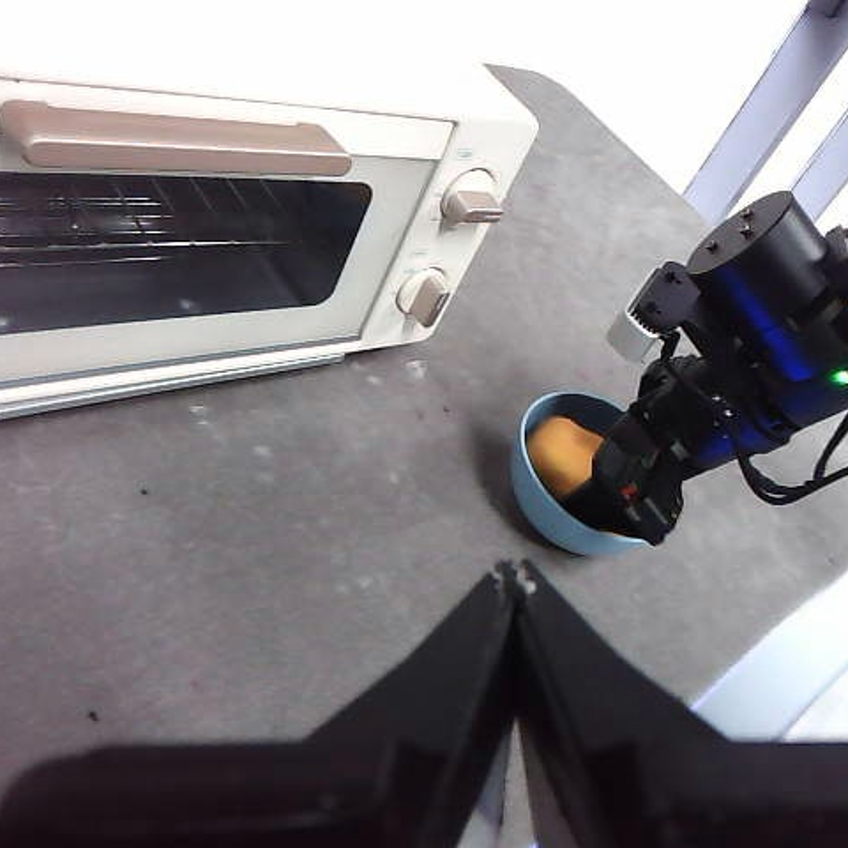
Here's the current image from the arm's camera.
[INFO] end effector to the bowl at pixel x=589, y=410 axial: 42.8 centimeters
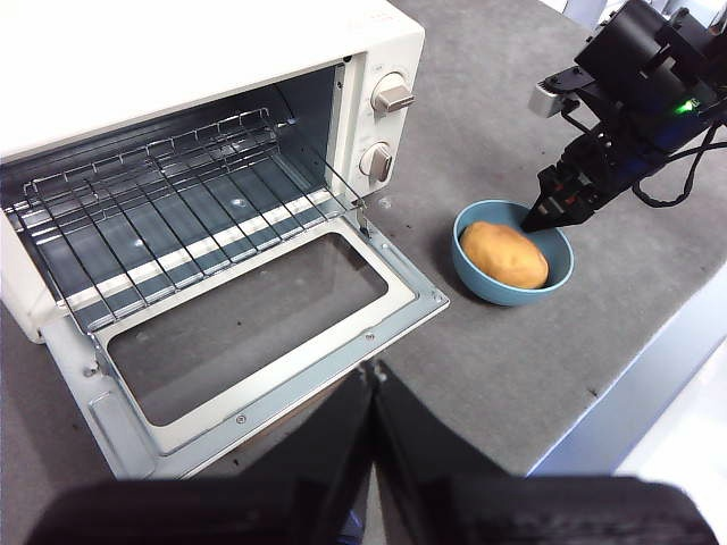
[INFO] end effector to the bowl at pixel x=551, y=241 axial: 39.3 centimeters
